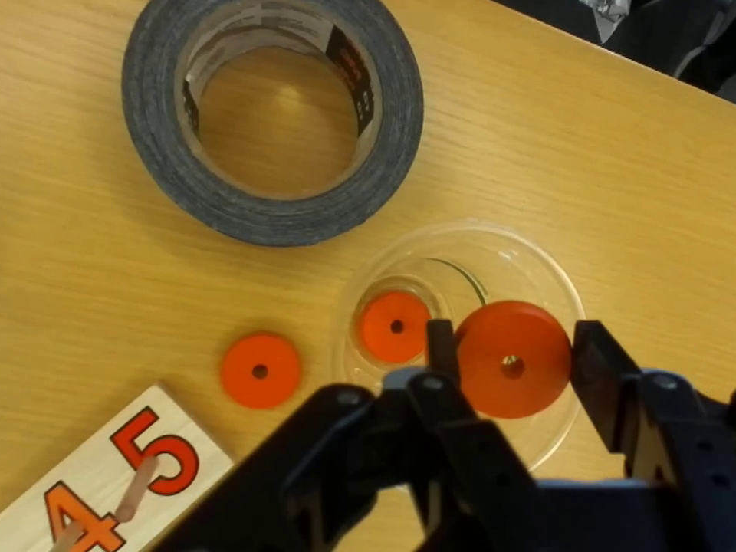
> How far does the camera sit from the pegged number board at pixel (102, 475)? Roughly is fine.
approximately 0.26 m
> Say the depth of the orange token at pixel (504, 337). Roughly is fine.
approximately 0.16 m
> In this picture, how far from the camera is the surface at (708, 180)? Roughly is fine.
approximately 0.32 m
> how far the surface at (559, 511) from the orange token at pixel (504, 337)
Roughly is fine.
approximately 0.09 m
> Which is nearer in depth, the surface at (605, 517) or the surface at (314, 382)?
the surface at (605, 517)
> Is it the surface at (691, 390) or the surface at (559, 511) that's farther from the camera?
the surface at (691, 390)
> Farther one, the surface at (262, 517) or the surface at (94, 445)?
the surface at (94, 445)
